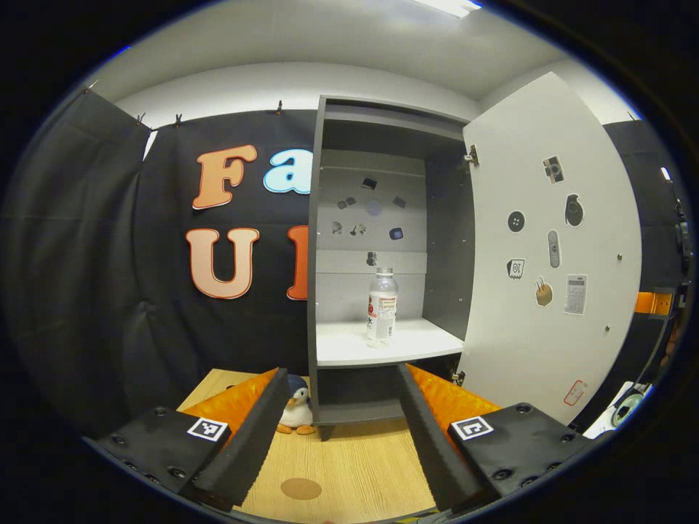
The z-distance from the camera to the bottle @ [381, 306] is 483 millimeters.
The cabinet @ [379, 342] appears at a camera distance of 484 millimeters.
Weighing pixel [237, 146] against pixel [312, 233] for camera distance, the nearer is pixel [312, 233].
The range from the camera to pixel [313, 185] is 388 millimeters.
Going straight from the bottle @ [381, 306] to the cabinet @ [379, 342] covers 94 millimeters.
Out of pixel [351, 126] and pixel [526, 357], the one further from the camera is pixel [351, 126].
